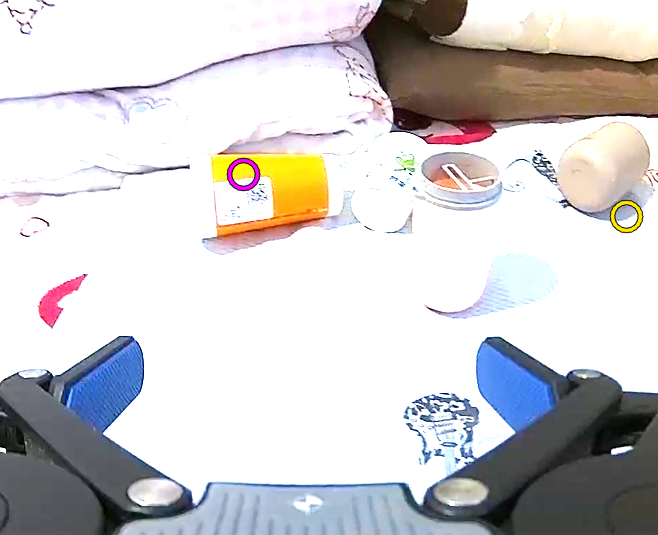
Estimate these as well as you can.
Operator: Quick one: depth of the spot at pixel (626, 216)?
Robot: about 50.0 centimeters
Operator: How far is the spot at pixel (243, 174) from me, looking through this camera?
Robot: about 46.1 centimeters
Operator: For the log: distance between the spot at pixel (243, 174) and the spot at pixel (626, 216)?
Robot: about 40.7 centimeters
